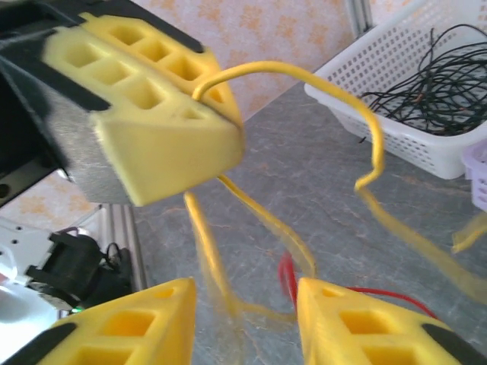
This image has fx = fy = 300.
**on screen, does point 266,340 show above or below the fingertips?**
Below.

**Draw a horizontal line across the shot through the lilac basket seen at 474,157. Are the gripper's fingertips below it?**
Yes.

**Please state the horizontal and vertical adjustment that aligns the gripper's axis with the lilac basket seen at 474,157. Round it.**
22 cm to the right, then 3 cm down.

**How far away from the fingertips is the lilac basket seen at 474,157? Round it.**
About 30 cm.

